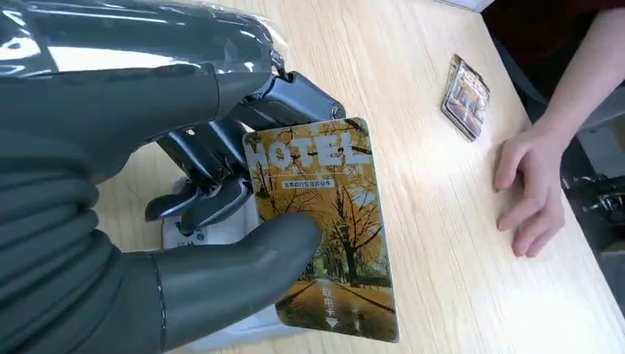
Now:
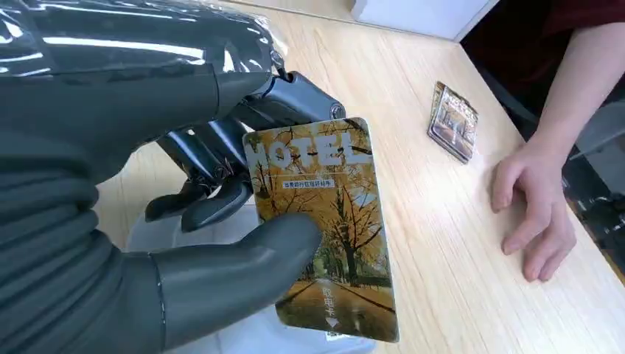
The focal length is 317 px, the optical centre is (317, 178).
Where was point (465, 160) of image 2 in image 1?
[473, 138]
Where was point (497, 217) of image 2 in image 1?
[497, 196]
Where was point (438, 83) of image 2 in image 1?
[455, 56]
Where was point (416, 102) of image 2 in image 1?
[433, 75]
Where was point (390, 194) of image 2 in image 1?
[401, 168]
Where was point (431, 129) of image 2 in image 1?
[445, 105]
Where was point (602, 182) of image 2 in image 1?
[589, 162]
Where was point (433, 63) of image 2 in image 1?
[453, 33]
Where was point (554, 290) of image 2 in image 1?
[538, 264]
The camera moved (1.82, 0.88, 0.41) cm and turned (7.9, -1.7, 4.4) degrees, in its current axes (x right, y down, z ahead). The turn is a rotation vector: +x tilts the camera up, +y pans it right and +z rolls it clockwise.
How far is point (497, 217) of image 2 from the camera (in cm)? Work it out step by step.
In image 1: (497, 196)
Lens distortion: small
With the camera's turn undone = (497, 196) rotated by (-7.9, 1.7, -4.4) degrees = (515, 226)
Shift in x = 515 - 497 = 18 px
Pixels from centre = 515 - 317 = 198 px
Depth = (focal length * move right - pixels from centre * move ahead) / shift = (317 * 1.82 - 198 * 0.41) / 18 = (576.94 - 81.18) / 18 = 495.76 / 18 = 27.5 cm
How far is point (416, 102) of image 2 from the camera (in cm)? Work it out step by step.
In image 1: (433, 75)
Lens distortion: small
With the camera's turn undone = (433, 75) rotated by (-7.9, 1.7, -4.4) degrees = (433, 112)
Shift in x = 433 - 416 = 17 px
Pixels from centre = 433 - 317 = 116 px
Depth = (focal length * move right - pixels from centre * move ahead) / shift = (317 * 1.82 - 116 * 0.41) / 17 = (576.94 - 47.56) / 17 = 529.38 / 17 = 31.1 cm
